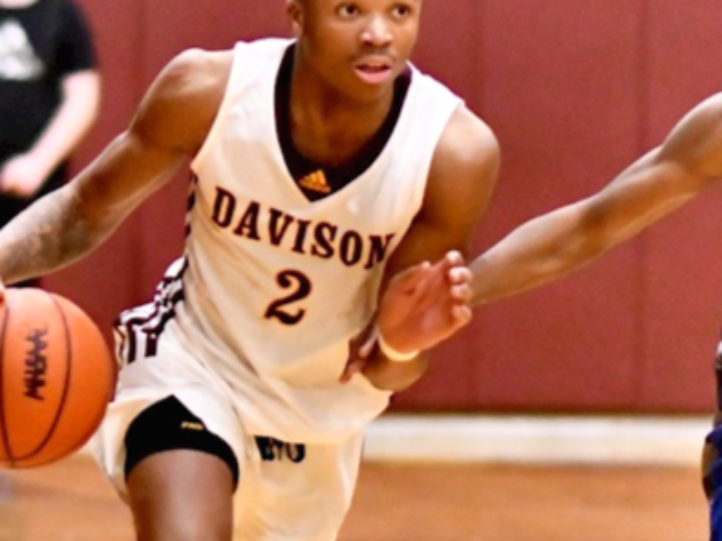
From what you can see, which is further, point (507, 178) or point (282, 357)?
point (507, 178)

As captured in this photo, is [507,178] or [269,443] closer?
[269,443]

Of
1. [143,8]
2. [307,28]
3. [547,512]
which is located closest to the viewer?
[307,28]

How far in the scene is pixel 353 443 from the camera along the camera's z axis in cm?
788

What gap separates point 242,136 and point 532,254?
54cm

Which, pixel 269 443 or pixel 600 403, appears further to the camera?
pixel 600 403

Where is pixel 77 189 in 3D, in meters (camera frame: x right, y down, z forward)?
(-0.47, -0.14, 7.80)

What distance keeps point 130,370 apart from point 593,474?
11.9m

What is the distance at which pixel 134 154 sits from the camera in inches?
303

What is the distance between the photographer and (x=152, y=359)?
774 centimetres

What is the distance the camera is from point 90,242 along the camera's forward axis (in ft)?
25.8

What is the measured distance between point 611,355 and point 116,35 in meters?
2.70

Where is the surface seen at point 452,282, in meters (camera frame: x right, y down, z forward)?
(0.14, 0.02, 7.25)

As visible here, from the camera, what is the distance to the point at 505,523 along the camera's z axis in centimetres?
1664

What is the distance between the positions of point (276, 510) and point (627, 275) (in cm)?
1378

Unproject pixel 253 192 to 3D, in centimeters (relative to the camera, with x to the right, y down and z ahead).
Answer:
(-18, -13, 767)

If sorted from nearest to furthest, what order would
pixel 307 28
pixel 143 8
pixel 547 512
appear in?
1. pixel 307 28
2. pixel 547 512
3. pixel 143 8

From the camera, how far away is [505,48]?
21427mm

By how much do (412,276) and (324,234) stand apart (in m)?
0.35

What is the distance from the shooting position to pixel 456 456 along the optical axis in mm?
20624

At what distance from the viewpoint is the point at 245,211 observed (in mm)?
7687

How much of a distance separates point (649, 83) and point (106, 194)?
13890mm

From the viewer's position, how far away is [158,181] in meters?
7.86
